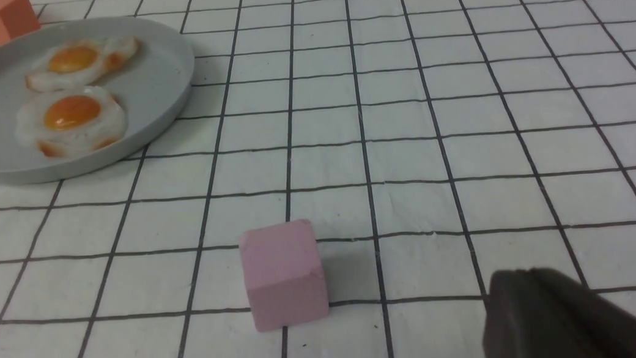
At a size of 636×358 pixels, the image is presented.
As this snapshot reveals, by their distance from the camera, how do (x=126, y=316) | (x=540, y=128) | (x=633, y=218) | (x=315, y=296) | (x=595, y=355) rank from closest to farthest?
(x=595, y=355)
(x=315, y=296)
(x=126, y=316)
(x=633, y=218)
(x=540, y=128)

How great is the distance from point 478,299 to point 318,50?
0.820ft

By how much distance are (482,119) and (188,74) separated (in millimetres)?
214

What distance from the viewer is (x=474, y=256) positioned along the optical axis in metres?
0.29

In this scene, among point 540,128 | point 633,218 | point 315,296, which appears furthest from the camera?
point 540,128

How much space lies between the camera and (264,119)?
0.39 metres

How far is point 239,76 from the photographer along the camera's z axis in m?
0.43

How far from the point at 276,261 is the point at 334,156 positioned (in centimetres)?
12.0

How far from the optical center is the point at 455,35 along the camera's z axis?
1.458 feet

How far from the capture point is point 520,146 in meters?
0.34

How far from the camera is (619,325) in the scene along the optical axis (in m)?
0.09

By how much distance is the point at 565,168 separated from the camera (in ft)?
1.08

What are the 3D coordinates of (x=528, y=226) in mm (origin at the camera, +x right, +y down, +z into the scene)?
(112, 25, 299)

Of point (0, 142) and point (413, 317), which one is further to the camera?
point (0, 142)

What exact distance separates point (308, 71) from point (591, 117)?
7.78 inches

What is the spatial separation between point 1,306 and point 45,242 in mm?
43

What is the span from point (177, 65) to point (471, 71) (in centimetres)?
22.4

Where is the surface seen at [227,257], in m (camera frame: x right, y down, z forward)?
(-0.049, 0.042, 0.298)

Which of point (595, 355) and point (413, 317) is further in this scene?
point (413, 317)

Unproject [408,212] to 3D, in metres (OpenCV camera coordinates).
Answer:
(0.051, 0.019, 0.312)

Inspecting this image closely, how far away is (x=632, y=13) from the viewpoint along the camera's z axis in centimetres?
45.0

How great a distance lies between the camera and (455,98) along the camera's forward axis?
38.4cm

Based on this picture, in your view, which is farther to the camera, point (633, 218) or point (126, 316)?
point (633, 218)
